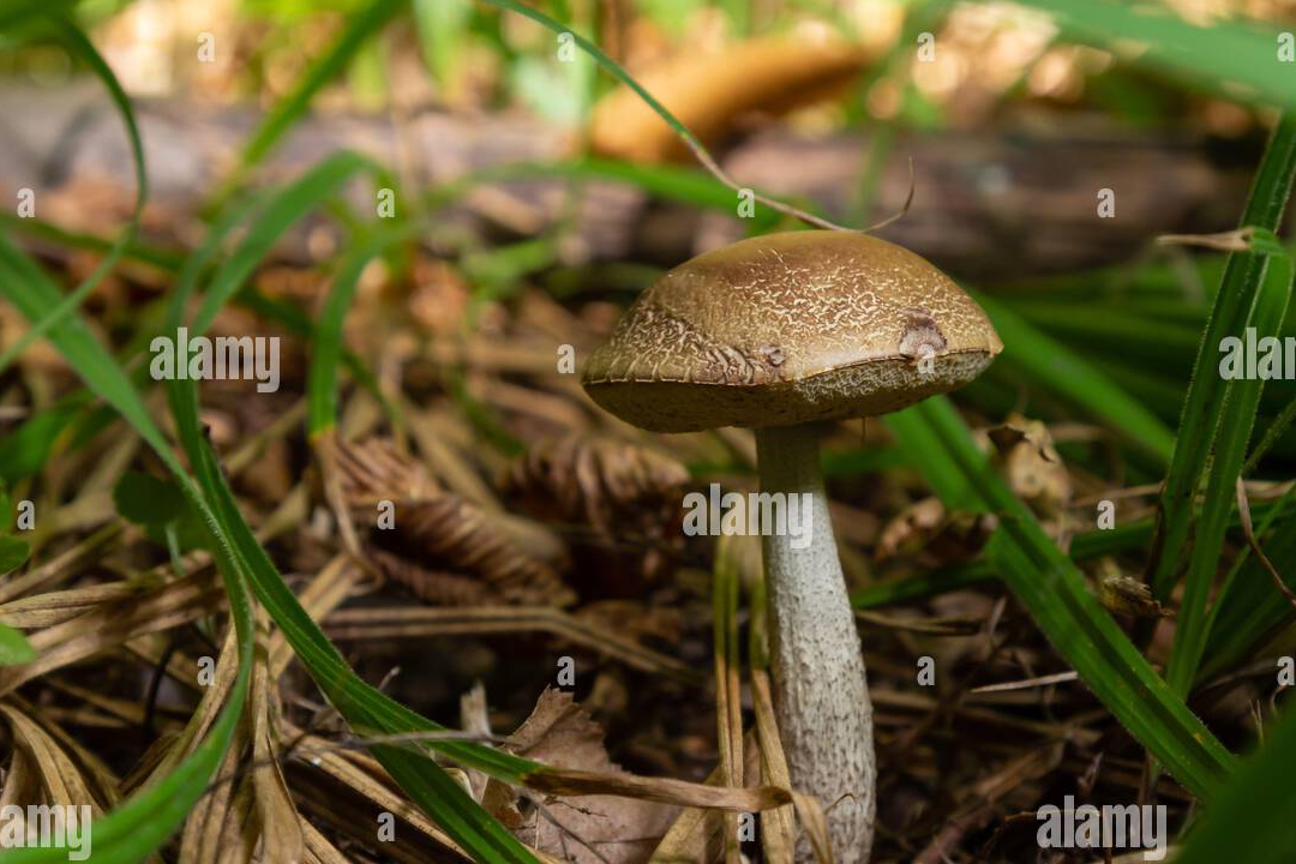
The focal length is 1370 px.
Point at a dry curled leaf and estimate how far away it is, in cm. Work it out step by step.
Position in the image: (437, 534)
Opposite edges: (335, 456), (569, 604)
Span in pixels = sqrt((569 - 335)^2 + (604 - 456)^2) = 277 px
Real span: about 5.4 cm
Distance from the camera = focal length * real span / span in pixels = 1370 * 5.4 / 277 = 26.7 cm
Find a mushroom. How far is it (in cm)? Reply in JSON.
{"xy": [783, 389], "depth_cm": 18.3}
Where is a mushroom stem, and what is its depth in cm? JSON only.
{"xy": [819, 664], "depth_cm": 21.8}
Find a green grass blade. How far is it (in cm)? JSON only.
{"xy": [1073, 612], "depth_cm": 21.4}
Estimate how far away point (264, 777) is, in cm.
19.4
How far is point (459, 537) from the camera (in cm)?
26.5
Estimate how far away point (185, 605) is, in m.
0.227
